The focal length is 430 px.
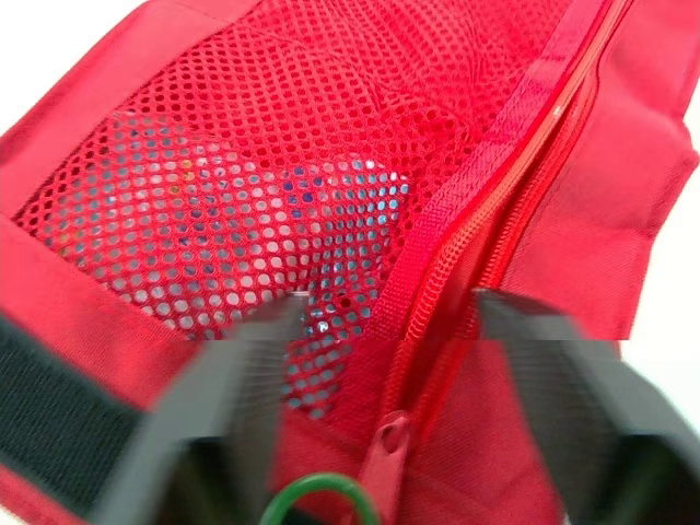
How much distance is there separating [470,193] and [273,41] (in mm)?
91

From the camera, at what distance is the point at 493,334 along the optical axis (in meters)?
0.10

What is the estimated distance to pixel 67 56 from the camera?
14.0cm

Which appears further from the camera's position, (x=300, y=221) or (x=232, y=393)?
(x=300, y=221)

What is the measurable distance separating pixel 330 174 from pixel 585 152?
0.08m

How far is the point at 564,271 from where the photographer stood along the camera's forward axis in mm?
122

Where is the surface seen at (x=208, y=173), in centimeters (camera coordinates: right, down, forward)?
(-4.0, -2.5, 12.1)

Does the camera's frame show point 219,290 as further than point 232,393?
Yes

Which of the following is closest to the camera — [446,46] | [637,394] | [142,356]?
[637,394]

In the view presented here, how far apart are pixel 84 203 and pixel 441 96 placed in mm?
111

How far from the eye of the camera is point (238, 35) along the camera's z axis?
0.15 meters

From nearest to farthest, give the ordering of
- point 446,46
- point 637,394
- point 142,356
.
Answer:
point 637,394
point 142,356
point 446,46

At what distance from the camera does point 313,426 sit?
10.1cm

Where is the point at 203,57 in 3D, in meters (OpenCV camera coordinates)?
(-0.051, -0.071, 0.148)

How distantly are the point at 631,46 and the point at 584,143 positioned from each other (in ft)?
0.17

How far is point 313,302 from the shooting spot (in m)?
0.11

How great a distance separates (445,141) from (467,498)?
0.10 metres

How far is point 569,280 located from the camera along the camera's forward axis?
12.1 cm

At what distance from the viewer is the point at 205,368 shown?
0.07m

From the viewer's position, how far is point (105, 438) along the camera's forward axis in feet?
0.32

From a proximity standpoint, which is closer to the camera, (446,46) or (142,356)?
(142,356)

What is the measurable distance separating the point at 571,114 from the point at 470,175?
0.149ft

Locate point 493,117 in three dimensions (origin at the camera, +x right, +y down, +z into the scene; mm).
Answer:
(46, -46, 137)
